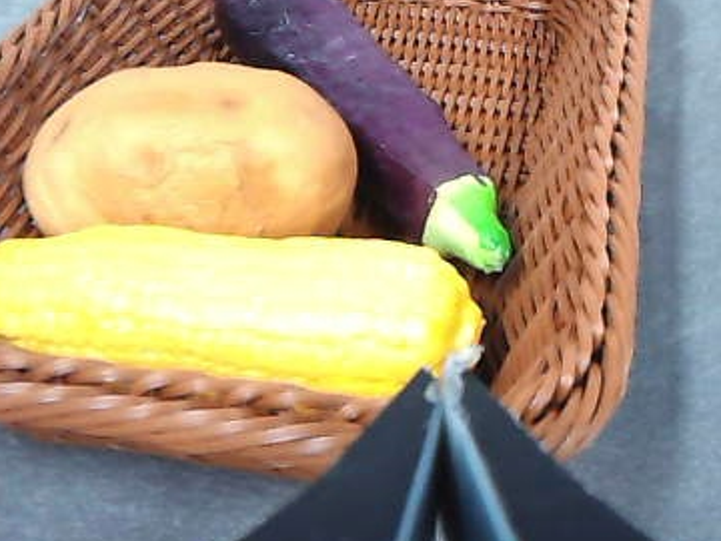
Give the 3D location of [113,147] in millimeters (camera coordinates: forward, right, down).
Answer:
(243, -64, -32)

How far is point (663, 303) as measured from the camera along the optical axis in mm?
276

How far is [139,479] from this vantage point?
248 mm

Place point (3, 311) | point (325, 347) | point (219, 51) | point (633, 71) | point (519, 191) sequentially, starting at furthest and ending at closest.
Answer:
1. point (219, 51)
2. point (519, 191)
3. point (633, 71)
4. point (3, 311)
5. point (325, 347)

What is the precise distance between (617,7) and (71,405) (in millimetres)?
199

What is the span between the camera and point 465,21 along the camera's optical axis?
38.3 cm

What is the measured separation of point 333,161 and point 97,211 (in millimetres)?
63

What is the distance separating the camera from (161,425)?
0.19 meters

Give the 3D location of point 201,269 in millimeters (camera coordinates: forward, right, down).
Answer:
(226, -38, 0)

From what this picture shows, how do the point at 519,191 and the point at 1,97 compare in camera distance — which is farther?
the point at 519,191

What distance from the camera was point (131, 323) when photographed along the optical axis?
22.4cm

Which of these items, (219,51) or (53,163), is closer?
(53,163)

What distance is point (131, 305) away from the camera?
0.22m

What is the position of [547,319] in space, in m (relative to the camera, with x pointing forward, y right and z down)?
(0.210, 0.044, 0.012)

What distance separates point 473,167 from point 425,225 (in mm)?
23

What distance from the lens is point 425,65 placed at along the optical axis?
0.37 m

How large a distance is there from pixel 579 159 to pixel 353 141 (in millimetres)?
73

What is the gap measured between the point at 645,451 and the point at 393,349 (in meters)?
0.08

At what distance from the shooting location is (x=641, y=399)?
0.828 feet

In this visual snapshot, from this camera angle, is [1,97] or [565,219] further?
[1,97]

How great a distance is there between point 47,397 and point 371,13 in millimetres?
253

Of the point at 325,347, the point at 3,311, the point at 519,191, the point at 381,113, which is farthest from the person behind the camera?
the point at 519,191

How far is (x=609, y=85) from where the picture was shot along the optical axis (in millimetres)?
249
